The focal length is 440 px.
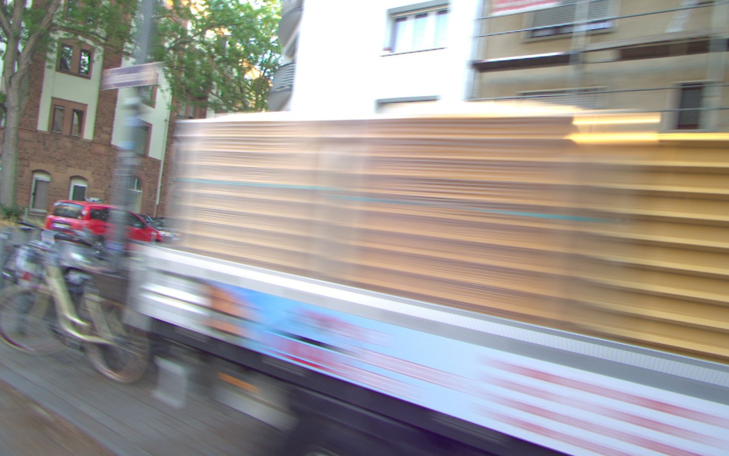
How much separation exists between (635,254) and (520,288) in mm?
424

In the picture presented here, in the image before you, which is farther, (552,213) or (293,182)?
(293,182)

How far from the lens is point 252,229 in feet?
8.09

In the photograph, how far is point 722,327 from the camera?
4.19 feet

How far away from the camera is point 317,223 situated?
7.49 feet

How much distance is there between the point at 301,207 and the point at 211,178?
668mm

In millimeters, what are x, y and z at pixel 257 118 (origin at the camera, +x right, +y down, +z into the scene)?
(-580, -574, 2479)

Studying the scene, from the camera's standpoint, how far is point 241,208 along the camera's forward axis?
8.38 feet

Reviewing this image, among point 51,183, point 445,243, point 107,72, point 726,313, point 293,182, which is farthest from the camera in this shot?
point 51,183

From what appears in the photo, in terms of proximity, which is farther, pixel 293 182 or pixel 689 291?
pixel 293 182

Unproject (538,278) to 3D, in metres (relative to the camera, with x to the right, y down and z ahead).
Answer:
(0.65, 0.18, 1.60)

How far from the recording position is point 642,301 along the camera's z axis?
1.36m

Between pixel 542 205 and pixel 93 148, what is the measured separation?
34.7 metres

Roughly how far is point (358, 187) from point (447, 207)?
18.3 inches

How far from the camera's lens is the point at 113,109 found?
3087cm

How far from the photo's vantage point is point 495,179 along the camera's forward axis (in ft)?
5.63

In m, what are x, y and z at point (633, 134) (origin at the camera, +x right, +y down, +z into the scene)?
(0.96, -0.32, 1.54)

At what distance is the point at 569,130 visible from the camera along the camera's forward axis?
160cm

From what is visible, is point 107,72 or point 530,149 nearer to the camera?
point 530,149

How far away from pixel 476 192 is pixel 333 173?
0.74 m

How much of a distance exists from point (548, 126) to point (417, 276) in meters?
0.78

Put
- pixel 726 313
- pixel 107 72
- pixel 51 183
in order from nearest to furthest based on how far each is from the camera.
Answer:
pixel 726 313
pixel 107 72
pixel 51 183

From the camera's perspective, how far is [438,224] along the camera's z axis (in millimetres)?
1954
